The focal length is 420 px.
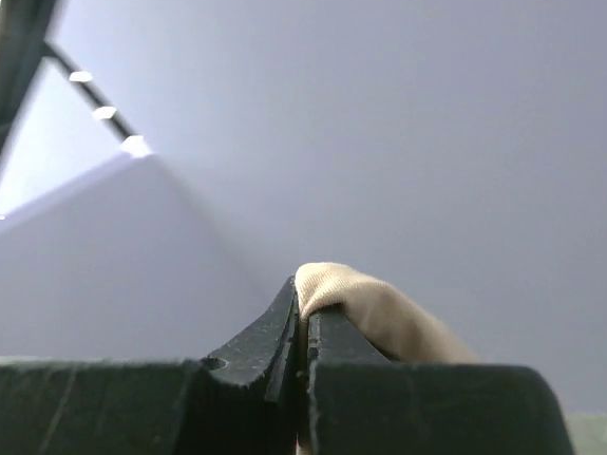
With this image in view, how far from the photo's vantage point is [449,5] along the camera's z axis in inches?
19.77

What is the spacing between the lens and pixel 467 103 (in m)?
0.56

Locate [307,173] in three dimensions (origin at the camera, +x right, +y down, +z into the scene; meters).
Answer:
(0.009, -0.099, 0.771)

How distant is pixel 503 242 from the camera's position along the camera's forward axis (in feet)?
2.10

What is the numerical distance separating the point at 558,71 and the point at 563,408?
2.052 feet

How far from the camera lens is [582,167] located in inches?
20.54

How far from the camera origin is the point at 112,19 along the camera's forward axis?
2.662 feet

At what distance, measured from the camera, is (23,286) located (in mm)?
780

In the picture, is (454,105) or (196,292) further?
(196,292)

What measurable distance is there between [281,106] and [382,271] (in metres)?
0.37

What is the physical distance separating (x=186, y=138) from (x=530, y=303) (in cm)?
73.5

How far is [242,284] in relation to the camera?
1.06 m

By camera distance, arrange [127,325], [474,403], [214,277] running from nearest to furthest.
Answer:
1. [474,403]
2. [127,325]
3. [214,277]

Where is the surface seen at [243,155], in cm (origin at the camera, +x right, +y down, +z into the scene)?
(-11.8, -14.2, 83.1)

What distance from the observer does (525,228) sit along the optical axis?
0.61 m

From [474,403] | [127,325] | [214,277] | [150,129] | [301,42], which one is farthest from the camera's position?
[214,277]

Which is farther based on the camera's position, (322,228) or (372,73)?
(322,228)

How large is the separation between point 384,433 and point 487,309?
784 millimetres

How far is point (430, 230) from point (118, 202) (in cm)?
65.9

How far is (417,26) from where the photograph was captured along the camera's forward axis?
1.753 ft

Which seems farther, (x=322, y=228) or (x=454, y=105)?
(x=322, y=228)

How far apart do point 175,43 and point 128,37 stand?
0.12 metres

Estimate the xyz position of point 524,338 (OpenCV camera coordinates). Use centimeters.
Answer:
(39.6, 19.9, 71.8)
